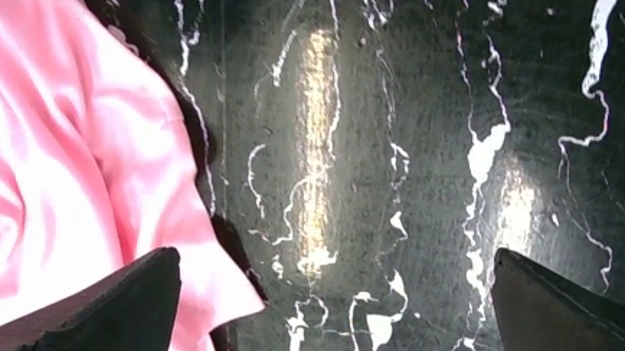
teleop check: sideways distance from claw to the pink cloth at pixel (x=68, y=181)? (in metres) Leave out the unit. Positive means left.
0.134
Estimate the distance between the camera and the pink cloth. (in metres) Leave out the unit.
0.282
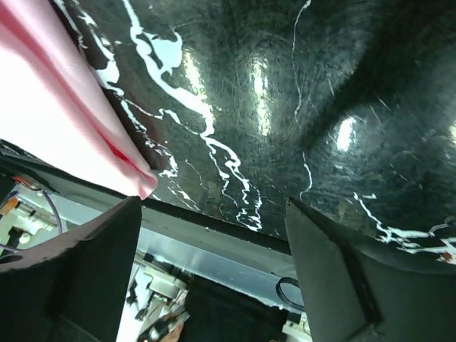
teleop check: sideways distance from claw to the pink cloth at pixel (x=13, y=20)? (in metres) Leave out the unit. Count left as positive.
0.079
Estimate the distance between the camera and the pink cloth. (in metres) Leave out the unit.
0.118
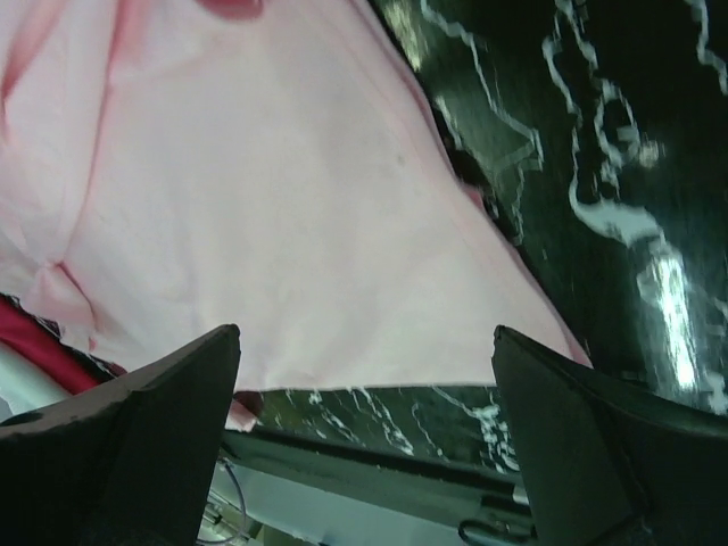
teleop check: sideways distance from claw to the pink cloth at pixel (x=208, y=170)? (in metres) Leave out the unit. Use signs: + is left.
0.081
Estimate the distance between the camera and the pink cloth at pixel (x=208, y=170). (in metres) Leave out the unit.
0.230
